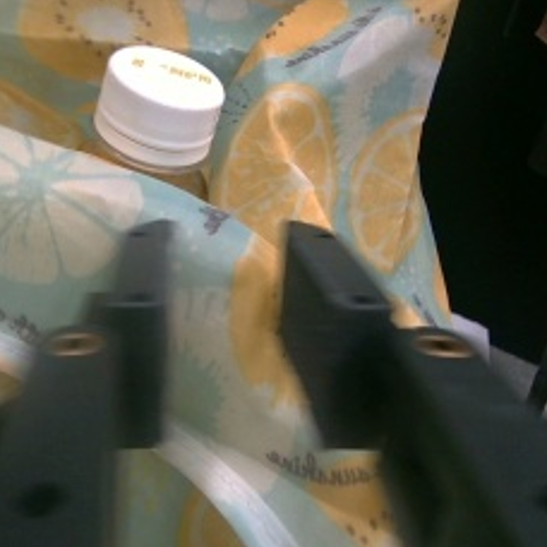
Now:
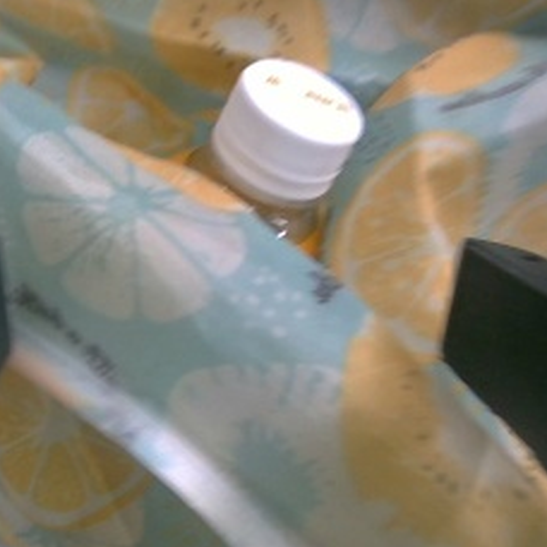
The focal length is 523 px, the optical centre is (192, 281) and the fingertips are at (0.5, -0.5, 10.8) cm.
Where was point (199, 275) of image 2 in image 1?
[106, 233]
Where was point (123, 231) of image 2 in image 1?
[36, 209]
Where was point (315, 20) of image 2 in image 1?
out of view
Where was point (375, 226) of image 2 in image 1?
[246, 174]
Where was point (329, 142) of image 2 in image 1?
[197, 108]
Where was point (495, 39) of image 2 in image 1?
out of view
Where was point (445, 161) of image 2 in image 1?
[292, 109]
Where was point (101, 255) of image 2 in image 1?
[22, 233]
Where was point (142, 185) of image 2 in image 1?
[43, 160]
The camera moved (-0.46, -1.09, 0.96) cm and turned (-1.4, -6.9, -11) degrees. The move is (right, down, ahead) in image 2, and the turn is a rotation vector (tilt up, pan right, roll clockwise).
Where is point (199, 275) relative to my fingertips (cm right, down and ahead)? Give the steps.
In image 1: (106, 233)
Lens distortion: small
With the camera's turn undone = (106, 233) rotated by (1.4, 6.9, 11) degrees = (181, 211)
Disparity in y = 211 - 275 = -64 px
Pixels from centre = 211 - 281 = -70 px
Depth = (focal length × move down - pixels from centre × move ahead) / disparity = (523 × (-1.09) - (-70) × 0.96) / (-64) = (-570.07 - (-67.2)) / (-64) = -502.87 / (-64) = 7.9 cm
Right of the camera = (x - centre x) × depth / focal length = (199 - 192) × 7.9 / 523 = 0.1 cm
Down from the camera = (y - centre y) × depth / focal length = (275 - 281) × 7.9 / 523 = -0.1 cm
Offset = (right, down, depth) - fingertips = (0.1, -0.1, 7.9) - (0.5, -0.5, 10.8) = (-0.4, 0.4, -2.9) cm
Between the fingers? maybe
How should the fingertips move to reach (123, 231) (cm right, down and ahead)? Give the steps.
In image 1: (36, 209)
Lens distortion: small
With the camera's turn undone = (36, 209) rotated by (1.4, 6.9, 11) degrees = (119, 176)
Disparity in y = 176 - 231 = -55 px
Pixels from centre = 176 - 281 = -105 px
Depth = (focal length × move down - pixels from centre × move ahead) / disparity = (523 × (-1.09) - (-105) × 0.96) / (-55) = (-570.07 - (-100.8)) / (-55) = -469.27 / (-55) = 8.5 cm
Right of the camera = (x - centre x) × depth / focal length = (123 - 192) × 8.5 / 523 = -1.1 cm
Down from the camera = (y - centre y) × depth / focal length = (231 - 281) × 8.5 / 523 = -0.8 cm
Offset = (right, down, depth) - fingertips = (-1.1, -0.8, 8.5) - (0.5, -0.5, 10.8) = (-1.6, -0.3, -2.3) cm
Between the fingers? maybe
